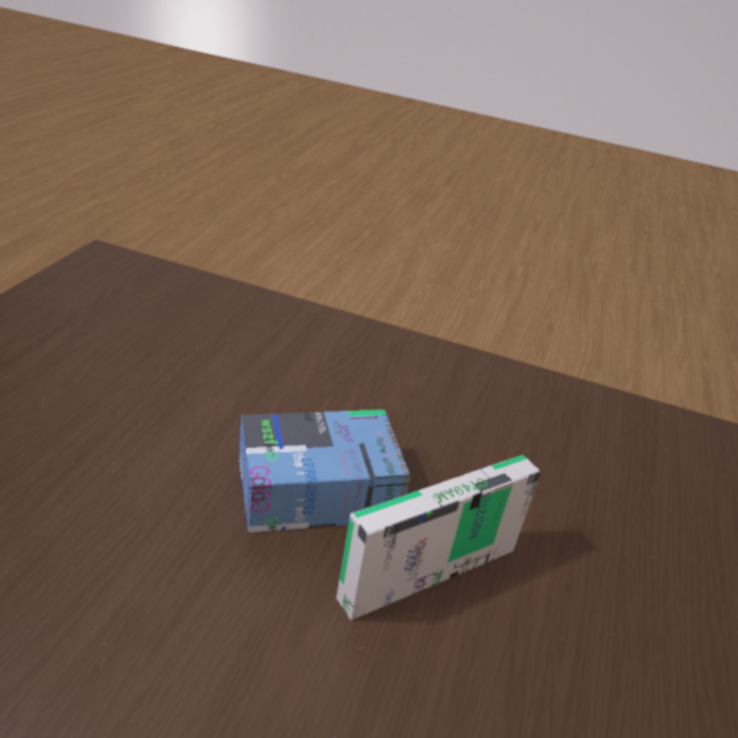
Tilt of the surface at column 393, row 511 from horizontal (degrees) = 0
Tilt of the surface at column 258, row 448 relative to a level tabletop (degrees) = 0
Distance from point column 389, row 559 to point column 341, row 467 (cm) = 7.9
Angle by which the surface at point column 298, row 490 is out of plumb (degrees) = 0
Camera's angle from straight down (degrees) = 56
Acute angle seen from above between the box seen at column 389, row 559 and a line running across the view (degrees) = 31
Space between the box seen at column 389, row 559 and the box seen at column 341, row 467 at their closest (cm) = 3.7
